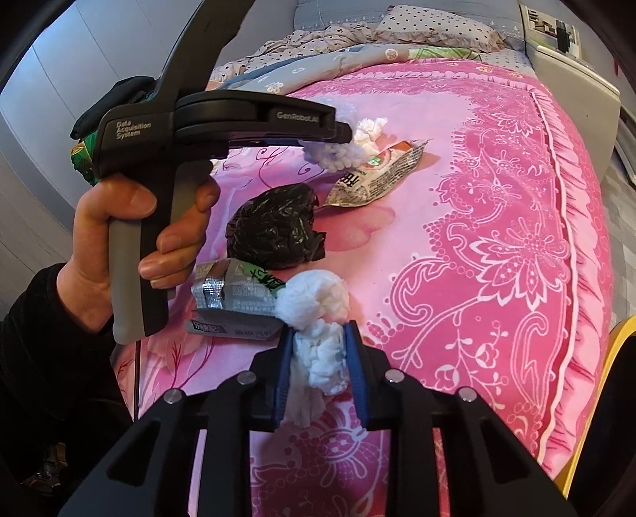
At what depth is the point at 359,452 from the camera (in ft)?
0.284

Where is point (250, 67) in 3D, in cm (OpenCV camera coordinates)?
(-39.4, -120.0, 101.9)

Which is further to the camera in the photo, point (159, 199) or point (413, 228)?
point (413, 228)

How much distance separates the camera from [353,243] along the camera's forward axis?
0.170m

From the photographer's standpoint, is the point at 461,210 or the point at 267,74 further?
the point at 267,74

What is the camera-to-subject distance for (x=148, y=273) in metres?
0.113

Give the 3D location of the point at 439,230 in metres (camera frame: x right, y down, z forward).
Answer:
(0.084, -0.028, 0.152)

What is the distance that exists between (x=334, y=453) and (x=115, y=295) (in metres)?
0.143

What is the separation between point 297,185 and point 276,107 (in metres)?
0.065

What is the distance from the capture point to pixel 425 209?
168mm

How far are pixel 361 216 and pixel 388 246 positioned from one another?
37 millimetres

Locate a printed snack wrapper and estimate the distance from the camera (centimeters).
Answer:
[378,174], 18.1 centimeters

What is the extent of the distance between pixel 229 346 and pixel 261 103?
14.2 centimetres

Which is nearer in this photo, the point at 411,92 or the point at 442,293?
the point at 442,293

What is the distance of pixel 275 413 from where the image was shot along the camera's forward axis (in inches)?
2.58

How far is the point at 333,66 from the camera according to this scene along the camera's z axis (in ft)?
1.609

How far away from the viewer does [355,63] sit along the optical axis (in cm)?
48.7

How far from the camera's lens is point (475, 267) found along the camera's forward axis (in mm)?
126
